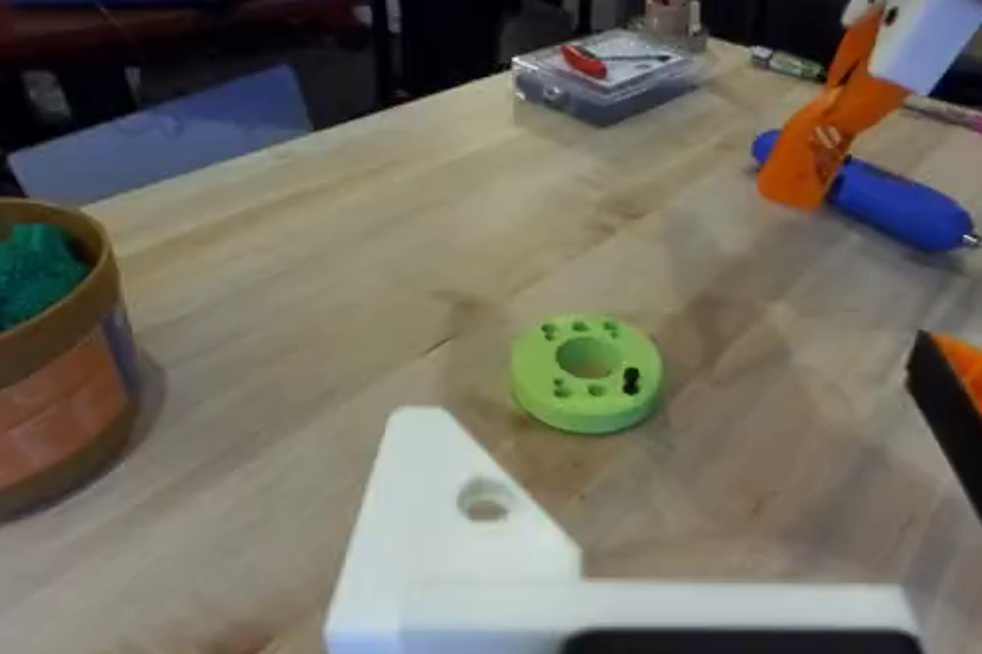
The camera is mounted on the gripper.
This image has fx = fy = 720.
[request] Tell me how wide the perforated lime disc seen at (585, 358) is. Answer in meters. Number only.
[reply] 0.086
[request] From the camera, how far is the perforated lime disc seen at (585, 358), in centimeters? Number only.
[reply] 44.0
